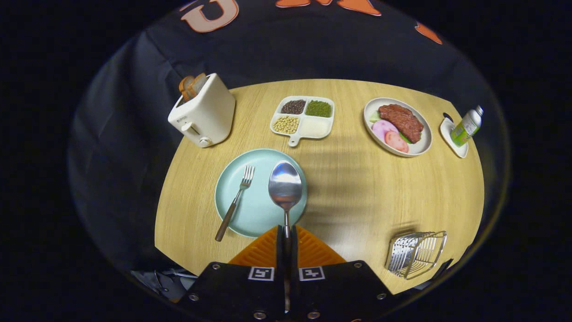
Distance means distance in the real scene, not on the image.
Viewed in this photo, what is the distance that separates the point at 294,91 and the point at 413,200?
0.51 metres

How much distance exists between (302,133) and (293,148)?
50mm

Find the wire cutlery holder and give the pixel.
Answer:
(415,253)

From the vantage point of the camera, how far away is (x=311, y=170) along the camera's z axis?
12.67 inches

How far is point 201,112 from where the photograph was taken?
30.5 cm

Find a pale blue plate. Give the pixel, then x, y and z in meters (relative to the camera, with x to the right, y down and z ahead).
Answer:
(255, 219), at (-0.063, 0.139, 0.288)

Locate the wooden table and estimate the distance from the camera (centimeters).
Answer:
(357, 196), 26.9 centimeters

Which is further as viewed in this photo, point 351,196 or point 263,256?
point 351,196

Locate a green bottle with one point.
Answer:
[466, 127]

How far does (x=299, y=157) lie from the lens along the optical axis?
34.4 centimetres

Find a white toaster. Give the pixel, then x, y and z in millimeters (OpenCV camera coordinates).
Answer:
(202, 114), at (-200, -130, 311)

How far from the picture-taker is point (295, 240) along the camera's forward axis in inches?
4.12

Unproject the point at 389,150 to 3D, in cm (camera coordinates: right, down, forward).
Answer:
(23.5, -2.8, 28.6)

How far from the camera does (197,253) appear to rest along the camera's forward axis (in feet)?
0.89

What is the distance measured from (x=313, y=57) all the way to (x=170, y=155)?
3.295 ft

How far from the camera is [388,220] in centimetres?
22.7

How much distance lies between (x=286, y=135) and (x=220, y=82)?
11.54 inches

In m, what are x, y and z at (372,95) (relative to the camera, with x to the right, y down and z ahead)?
(0.282, -0.249, 0.397)

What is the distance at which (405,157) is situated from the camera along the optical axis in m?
0.28

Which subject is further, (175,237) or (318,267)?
(175,237)

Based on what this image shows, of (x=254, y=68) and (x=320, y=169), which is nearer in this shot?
(x=320, y=169)

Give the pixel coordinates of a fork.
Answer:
(234,203)

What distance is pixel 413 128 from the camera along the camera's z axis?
10.86 inches
